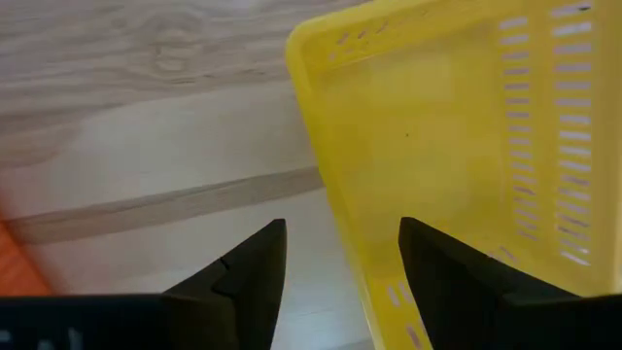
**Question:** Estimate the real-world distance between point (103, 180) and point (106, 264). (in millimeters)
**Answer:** Approx. 50 mm

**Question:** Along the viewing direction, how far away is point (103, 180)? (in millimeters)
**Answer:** Approx. 155 mm

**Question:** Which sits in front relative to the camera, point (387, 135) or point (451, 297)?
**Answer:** Point (451, 297)

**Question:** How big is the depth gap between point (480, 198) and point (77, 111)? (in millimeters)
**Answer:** Approx. 46 mm

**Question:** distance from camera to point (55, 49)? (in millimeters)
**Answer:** Approx. 134 mm

